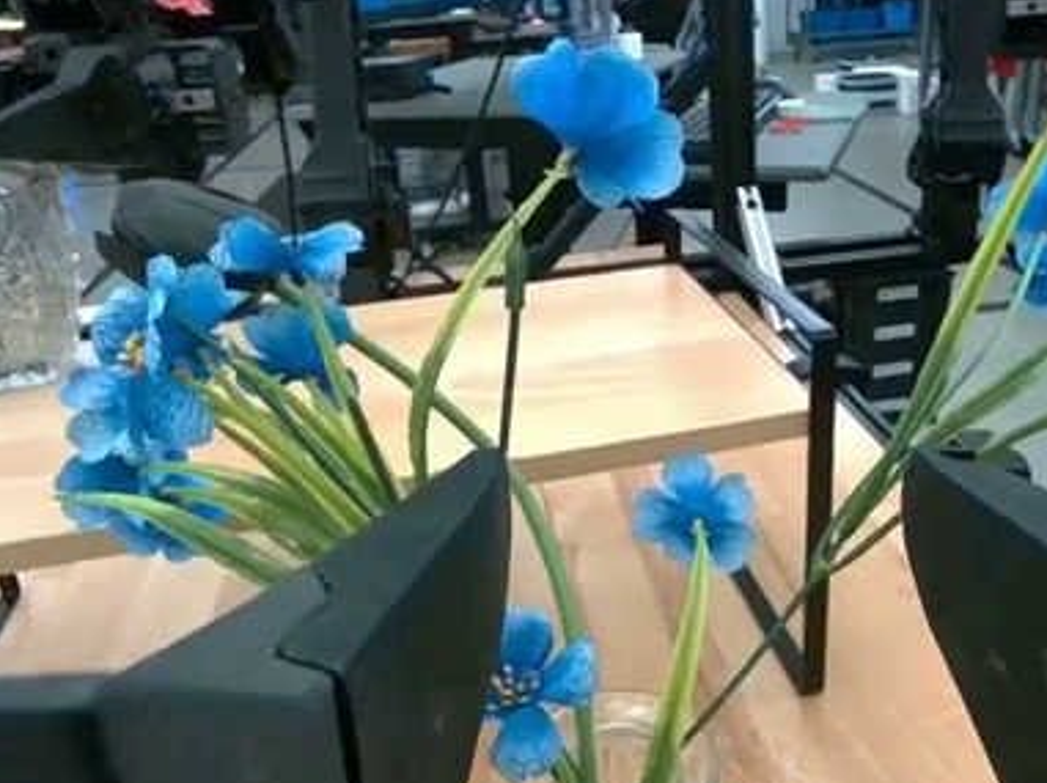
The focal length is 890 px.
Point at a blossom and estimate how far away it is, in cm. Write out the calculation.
Pixel: (583, 89)
Opposite edges: (567, 148), (655, 83)
Span in pixels = sqrt((655 - 567)**2 + (148 - 83)**2) = 109 px
Actual span ~ 2.1 cm
Distance from the camera = focal length * actual span / span in pixels = 890 * 2.1 / 109 = 17.1 cm
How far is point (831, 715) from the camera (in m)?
0.396
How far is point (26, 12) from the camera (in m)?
0.451
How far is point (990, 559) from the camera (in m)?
0.085
